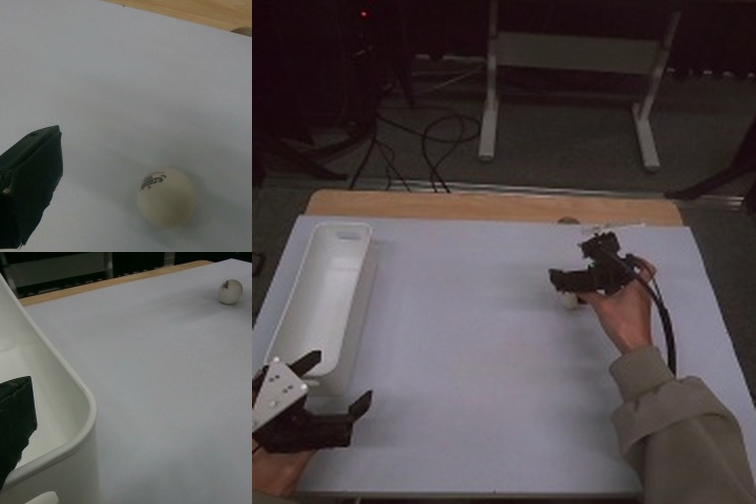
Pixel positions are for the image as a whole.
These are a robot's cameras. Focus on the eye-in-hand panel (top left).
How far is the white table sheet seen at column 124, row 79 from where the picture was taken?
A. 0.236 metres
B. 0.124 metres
A
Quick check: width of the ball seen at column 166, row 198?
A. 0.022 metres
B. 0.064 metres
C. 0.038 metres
C
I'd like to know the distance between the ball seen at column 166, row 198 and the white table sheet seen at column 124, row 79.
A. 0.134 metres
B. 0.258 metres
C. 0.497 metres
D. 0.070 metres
A
